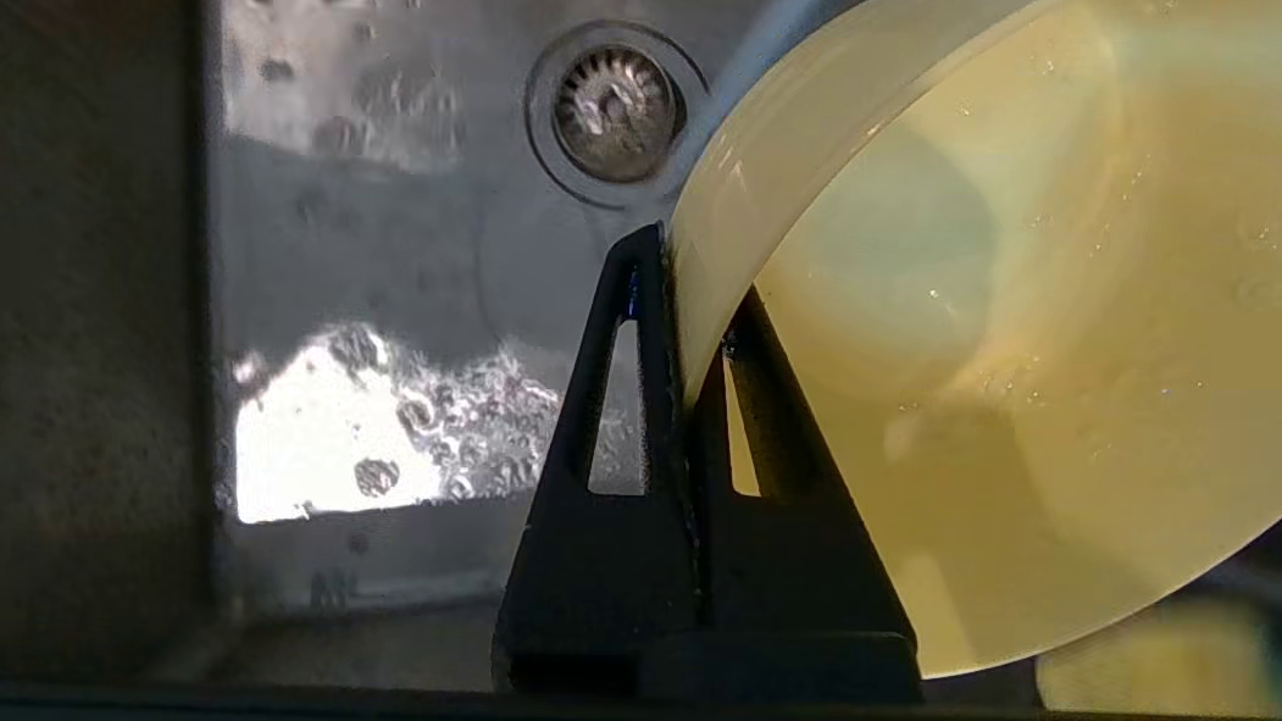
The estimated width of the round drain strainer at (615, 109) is 7.0 centimeters.
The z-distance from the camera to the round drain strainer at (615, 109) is 45.2 centimeters.
